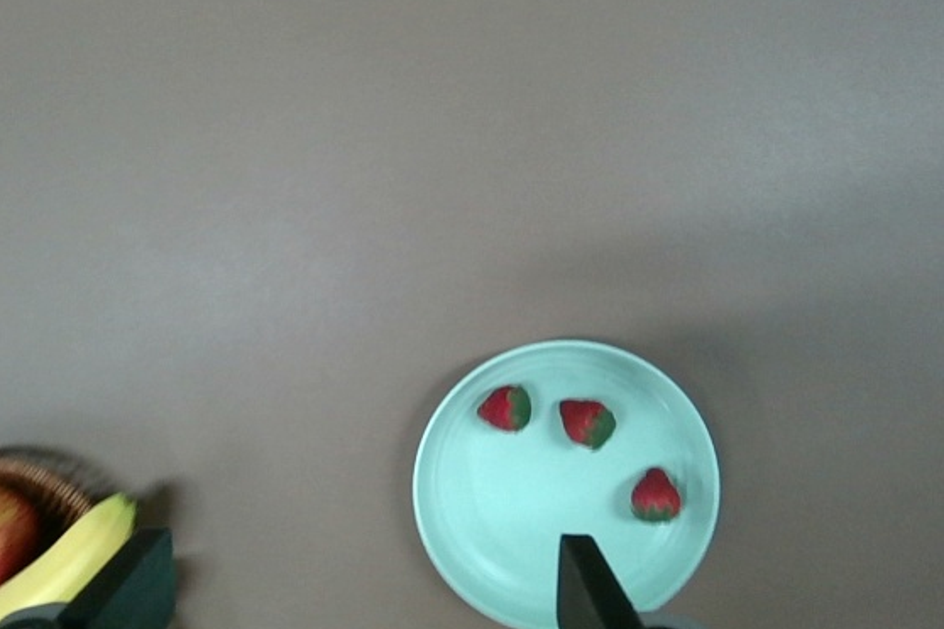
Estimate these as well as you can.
### Determine whether the round mint-green plate at (x=464, y=494) is positioned to the right of the gripper in the frame. Yes or no?
yes

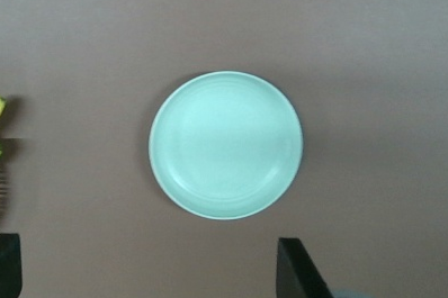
### Determine whether the plate at (x=226, y=146) is positioned to the right of the gripper in the frame. Yes or no?
yes

